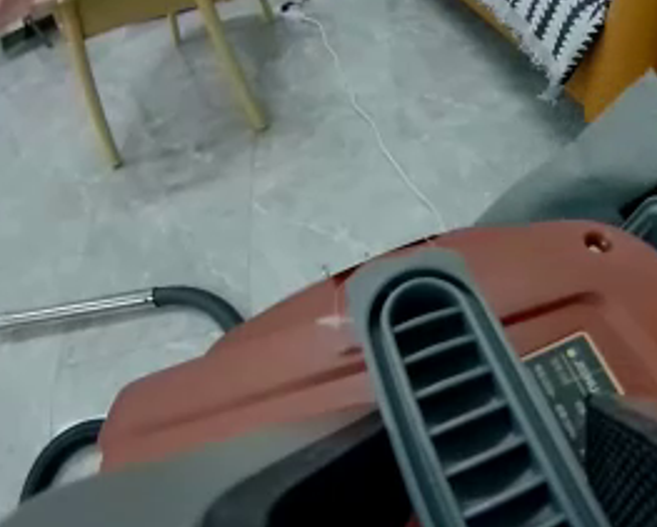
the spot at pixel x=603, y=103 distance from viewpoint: 50.8 cm
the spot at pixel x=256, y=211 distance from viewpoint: 81.7 cm
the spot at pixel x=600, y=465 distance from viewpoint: 7.2 cm
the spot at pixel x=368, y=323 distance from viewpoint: 9.3 cm
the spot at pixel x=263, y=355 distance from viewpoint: 14.6 cm
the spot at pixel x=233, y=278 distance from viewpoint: 72.5 cm
